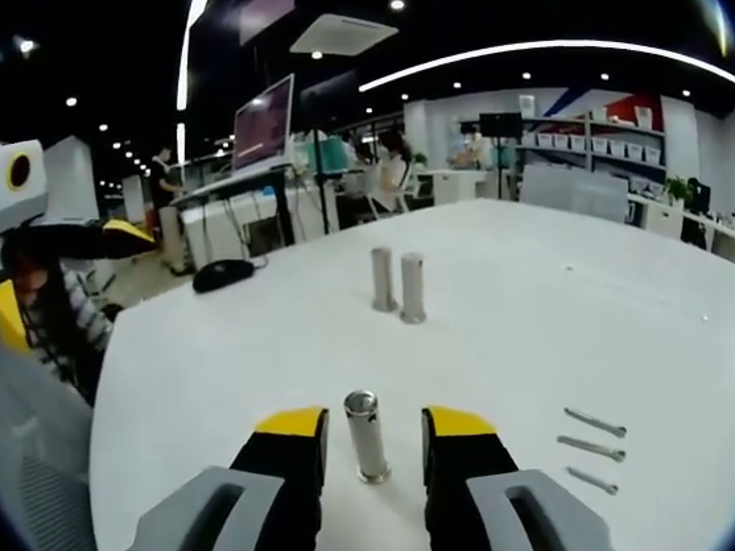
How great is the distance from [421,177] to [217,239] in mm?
2714

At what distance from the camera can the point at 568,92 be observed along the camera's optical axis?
3186mm

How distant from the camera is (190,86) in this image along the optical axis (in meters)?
2.71

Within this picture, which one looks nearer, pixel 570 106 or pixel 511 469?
pixel 511 469

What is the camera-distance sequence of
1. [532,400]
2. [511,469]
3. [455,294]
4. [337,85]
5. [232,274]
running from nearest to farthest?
[511,469], [532,400], [455,294], [232,274], [337,85]

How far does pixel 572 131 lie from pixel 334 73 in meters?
3.95

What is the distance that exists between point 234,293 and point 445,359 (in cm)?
30.8

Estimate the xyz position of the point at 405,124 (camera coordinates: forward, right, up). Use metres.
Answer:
(5.325, 0.813, 3.228)

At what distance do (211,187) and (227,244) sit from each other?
1.45 m

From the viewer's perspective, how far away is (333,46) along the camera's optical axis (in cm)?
250.7

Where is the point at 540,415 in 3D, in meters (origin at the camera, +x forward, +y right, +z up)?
(0.139, 0.112, -0.089)

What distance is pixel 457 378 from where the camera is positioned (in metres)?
0.19

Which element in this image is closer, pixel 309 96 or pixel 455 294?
pixel 455 294

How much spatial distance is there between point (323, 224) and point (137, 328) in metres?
1.84

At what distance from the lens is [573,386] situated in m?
0.15

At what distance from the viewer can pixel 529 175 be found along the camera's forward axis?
902 mm

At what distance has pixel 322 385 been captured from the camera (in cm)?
19.5

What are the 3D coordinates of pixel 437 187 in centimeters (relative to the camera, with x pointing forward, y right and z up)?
(331.5, 87.2, 110.2)

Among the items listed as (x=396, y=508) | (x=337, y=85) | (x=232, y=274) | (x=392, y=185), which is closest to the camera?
(x=396, y=508)

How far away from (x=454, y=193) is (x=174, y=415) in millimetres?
3417

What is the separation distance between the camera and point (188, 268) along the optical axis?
305.9cm

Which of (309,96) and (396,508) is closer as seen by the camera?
(396,508)

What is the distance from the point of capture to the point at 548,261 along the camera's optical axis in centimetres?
36.9
